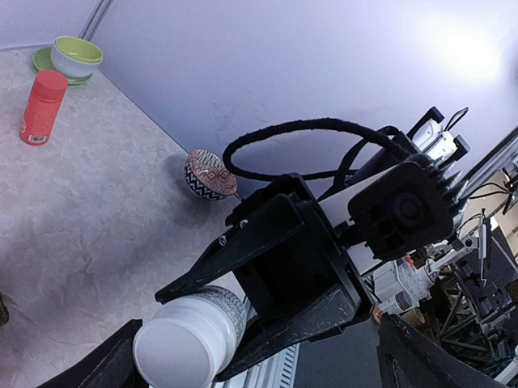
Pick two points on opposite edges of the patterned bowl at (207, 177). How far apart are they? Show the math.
Real span ≈ 10.7 cm
Edges: (188, 154), (224, 197)
Span in the image = √((224 − 188)² + (197 − 154)²) = 56 px
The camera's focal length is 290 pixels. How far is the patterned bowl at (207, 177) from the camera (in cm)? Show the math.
Distance from the camera = focal length × real span / span in the image = 290 × 10.7 / 56 = 55.4 cm
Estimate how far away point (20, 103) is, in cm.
35.3
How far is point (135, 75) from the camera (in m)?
0.665
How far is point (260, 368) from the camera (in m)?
0.367
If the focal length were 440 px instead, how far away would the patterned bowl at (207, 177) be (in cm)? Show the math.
Distance from the camera = focal length × real span / span in the image = 440 × 10.7 / 56 = 84.1 cm
